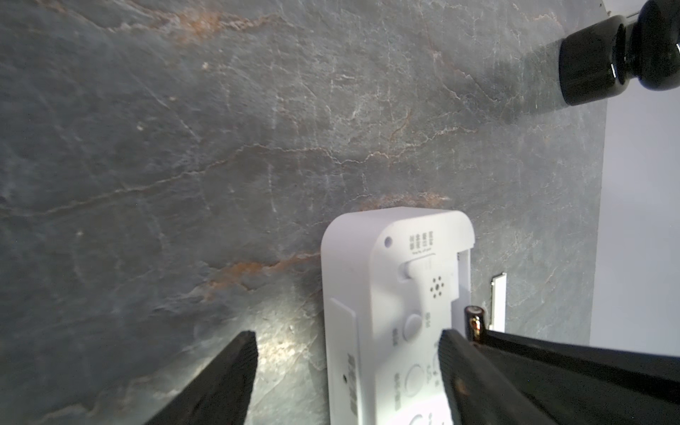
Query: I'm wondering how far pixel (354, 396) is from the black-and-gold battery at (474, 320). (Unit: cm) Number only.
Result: 6.3
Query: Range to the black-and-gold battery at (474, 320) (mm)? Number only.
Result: 110
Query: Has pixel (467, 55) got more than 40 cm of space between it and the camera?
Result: No
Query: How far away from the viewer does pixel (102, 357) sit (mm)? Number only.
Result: 85
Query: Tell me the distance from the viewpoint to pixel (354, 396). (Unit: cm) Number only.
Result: 10.4
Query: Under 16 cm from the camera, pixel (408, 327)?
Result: Yes
